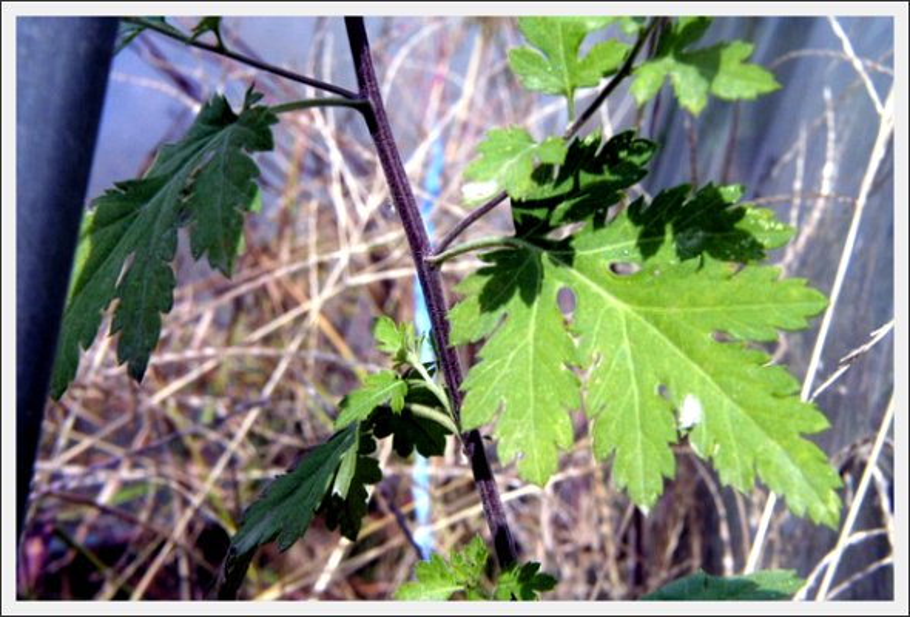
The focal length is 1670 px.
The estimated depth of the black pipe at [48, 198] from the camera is 382 mm.
